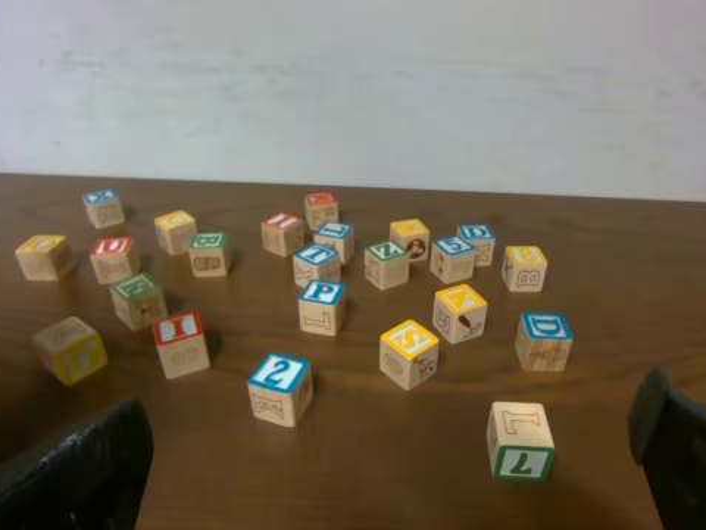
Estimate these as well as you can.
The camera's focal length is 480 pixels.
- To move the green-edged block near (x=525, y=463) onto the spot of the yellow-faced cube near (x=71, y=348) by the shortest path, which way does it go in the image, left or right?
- left
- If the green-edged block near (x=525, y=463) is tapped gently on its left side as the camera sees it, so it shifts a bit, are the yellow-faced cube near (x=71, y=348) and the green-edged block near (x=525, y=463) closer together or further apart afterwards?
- further apart
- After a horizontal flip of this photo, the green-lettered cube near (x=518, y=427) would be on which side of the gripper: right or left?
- left
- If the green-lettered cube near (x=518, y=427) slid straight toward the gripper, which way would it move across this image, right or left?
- left
